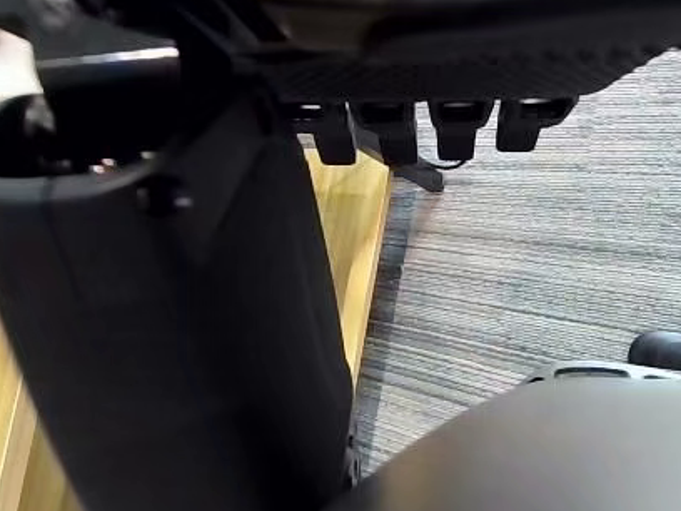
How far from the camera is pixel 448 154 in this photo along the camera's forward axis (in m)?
0.132

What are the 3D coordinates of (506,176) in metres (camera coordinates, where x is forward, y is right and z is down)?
(0.619, 0.213, -0.102)

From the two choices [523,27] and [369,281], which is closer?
[523,27]

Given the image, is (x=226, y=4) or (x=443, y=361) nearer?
(x=226, y=4)

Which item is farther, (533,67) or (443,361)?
(443,361)

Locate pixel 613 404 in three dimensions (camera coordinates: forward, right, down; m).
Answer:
(0.087, 0.049, 0.027)

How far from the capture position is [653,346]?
492mm

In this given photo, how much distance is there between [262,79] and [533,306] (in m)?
0.575

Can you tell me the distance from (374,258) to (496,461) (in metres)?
0.551

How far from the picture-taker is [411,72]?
0.208 feet

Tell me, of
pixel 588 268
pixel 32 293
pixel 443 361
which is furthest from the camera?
pixel 443 361

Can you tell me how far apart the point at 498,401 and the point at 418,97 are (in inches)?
2.15

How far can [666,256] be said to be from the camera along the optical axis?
50.1cm

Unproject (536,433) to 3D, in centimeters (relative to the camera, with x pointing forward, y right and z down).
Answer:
(7.7, 3.1, 2.8)

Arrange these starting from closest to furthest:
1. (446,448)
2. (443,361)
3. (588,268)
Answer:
(446,448) < (588,268) < (443,361)

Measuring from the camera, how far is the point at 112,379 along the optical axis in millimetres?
49

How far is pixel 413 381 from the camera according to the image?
66.2cm

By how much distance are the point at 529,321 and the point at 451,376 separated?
0.123m

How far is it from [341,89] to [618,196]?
56.7 cm

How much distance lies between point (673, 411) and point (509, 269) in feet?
1.768

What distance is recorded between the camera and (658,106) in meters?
0.524

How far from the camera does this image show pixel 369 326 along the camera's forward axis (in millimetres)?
713

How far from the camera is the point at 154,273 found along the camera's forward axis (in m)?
0.047
